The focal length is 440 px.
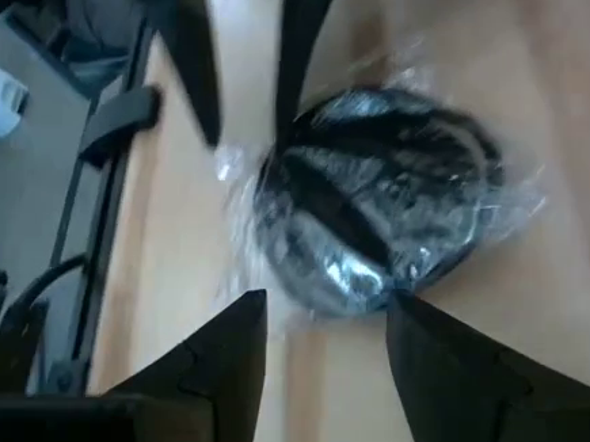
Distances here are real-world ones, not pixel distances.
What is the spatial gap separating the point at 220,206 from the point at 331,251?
0.224ft

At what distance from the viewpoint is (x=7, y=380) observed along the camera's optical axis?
6.40 inches

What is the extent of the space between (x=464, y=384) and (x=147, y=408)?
5.1cm

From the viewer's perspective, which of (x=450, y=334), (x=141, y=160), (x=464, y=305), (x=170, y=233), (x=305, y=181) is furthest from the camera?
(x=141, y=160)

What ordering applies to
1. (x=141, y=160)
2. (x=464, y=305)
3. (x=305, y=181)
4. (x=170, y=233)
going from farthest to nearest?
(x=141, y=160), (x=170, y=233), (x=305, y=181), (x=464, y=305)

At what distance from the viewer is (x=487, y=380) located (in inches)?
2.48

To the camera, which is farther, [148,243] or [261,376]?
[148,243]

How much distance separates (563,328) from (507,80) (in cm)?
7.6

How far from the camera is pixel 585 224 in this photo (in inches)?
4.39

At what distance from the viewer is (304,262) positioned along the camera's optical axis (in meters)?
0.133

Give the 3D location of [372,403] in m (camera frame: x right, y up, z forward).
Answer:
(0.021, -0.051, 0.121)

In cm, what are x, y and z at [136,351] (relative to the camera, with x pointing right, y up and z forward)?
(-6.4, -5.3, 17.5)

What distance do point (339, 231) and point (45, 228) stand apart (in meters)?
2.077

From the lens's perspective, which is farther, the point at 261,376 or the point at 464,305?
the point at 464,305

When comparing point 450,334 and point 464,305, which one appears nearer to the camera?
point 450,334

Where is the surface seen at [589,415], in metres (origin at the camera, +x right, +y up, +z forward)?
(0.030, -0.020, 0.044)

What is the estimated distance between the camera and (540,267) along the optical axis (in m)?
0.113

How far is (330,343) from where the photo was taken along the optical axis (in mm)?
134

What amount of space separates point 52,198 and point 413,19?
2118mm

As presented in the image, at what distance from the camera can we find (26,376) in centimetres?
16.9

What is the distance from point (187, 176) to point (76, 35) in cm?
104.0

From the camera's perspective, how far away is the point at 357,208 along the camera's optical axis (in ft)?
0.428

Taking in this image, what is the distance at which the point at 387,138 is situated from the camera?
0.136 meters
